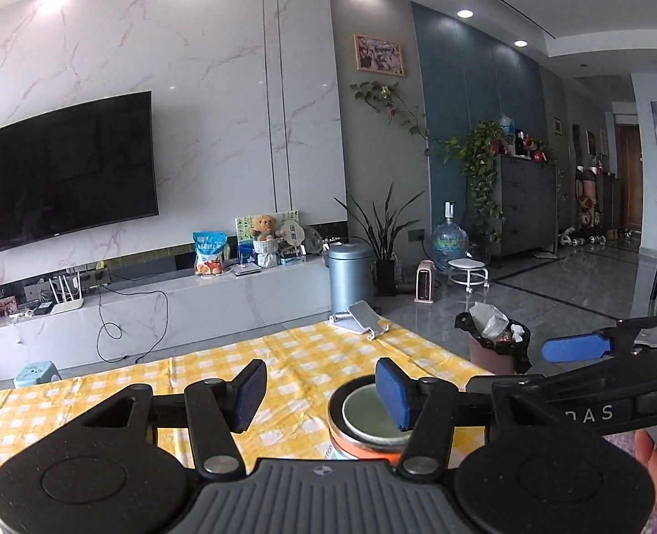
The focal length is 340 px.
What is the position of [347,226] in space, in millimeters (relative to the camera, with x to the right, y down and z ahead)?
(124, -264, 2178)

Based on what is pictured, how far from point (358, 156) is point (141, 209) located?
1.365 meters

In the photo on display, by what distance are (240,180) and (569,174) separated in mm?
3987

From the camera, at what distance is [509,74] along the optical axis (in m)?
2.705

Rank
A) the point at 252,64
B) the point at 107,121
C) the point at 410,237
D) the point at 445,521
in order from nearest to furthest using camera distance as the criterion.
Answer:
the point at 445,521
the point at 107,121
the point at 252,64
the point at 410,237

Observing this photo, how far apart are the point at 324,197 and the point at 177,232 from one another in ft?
2.946

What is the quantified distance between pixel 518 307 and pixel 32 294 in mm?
2798

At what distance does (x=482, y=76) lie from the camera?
2.538m

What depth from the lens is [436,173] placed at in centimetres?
241.7

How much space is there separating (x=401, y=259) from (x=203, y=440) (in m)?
2.427

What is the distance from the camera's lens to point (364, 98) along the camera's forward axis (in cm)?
208.4

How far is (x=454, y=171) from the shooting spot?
2.495 m

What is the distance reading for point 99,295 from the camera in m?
1.474

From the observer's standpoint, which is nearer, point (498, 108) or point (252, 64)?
point (252, 64)

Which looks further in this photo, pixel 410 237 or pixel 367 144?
pixel 410 237

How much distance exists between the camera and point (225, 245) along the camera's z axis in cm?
182.7

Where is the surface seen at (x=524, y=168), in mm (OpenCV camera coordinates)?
(1707, -875, 2520)

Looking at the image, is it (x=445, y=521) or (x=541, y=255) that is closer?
(x=445, y=521)

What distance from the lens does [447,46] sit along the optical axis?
90.99 inches

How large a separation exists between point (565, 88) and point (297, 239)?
165.40 inches

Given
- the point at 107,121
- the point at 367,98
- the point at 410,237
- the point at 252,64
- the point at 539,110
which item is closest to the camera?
the point at 107,121

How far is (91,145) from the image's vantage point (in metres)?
1.328

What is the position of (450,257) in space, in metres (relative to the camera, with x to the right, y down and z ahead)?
(0.866, -0.074, 2.295)
